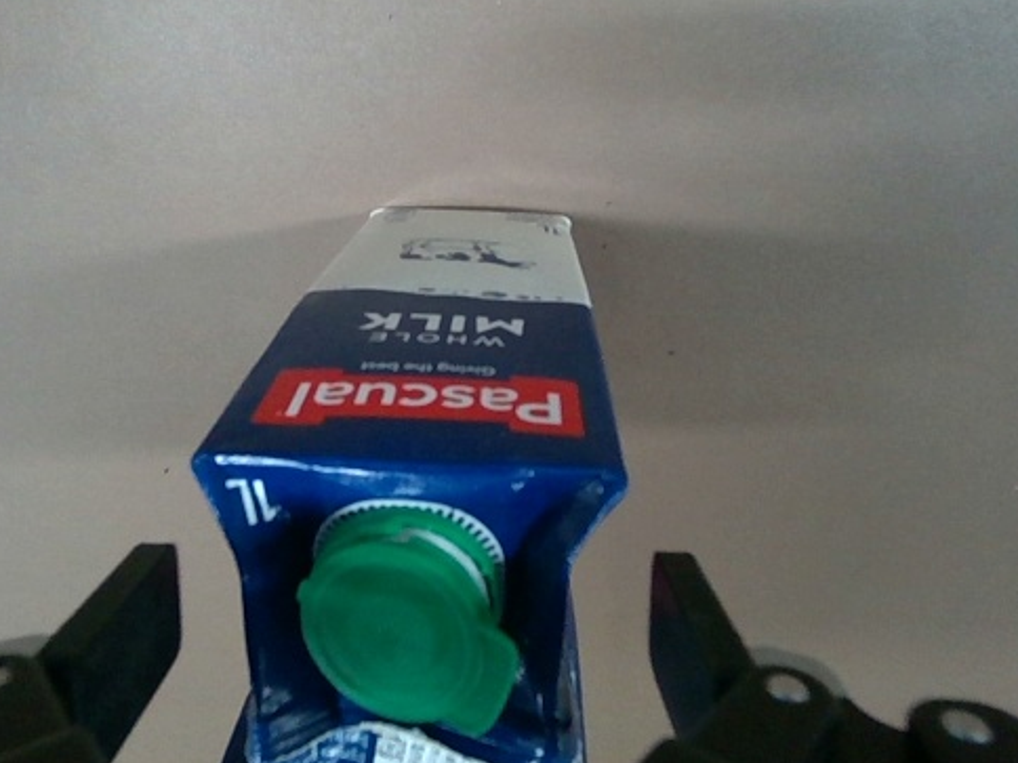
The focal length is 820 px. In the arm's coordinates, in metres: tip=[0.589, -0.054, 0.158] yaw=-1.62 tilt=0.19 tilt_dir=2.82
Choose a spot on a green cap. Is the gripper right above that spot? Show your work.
Green cap: at (402, 593)
Where the gripper would land: (416, 596)
Offset right in the picture ≈ 0.004 m
Offset up in the picture ≈ 0.029 m
Picture right, in the arm's axes = (cos(yaw), sin(yaw)) = (cos(-1.62), sin(-1.62)) = (-0.049, -0.999)
Picture up, in the arm's axes = (-sin(yaw), cos(yaw)) = (0.999, -0.049)
Move = offset right × picture right + offset up × picture up = 0.004 × (-0.049, -0.999) + 0.029 × (0.999, -0.049) = (0.029, -0.005) m
Goal = tip + move = (0.589, -0.054) + (0.029, -0.005) = (0.618, -0.059) m
Length of the move = √(0.029² + (-0.005)²) = 0.029 m
Lined up (within 0.02 m)? 0.029 ≥ 0.02, so no
